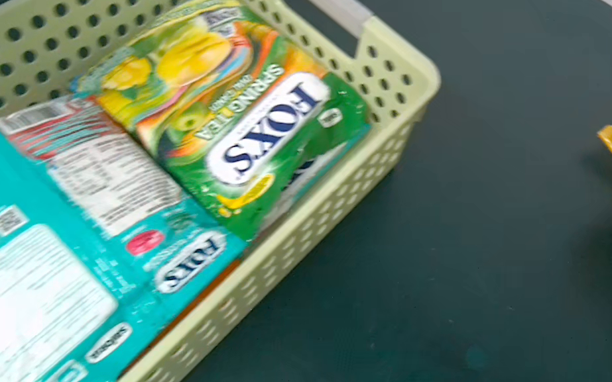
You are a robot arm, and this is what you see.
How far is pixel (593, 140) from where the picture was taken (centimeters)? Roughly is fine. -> Approximately 37 centimeters.
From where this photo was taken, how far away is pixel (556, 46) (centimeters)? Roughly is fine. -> Approximately 43 centimeters.
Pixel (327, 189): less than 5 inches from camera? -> No.
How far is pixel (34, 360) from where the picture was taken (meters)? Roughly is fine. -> Approximately 0.22 meters.
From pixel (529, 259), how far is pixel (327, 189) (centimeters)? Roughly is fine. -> Approximately 18 centimeters.
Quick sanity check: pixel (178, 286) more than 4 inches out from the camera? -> Yes.
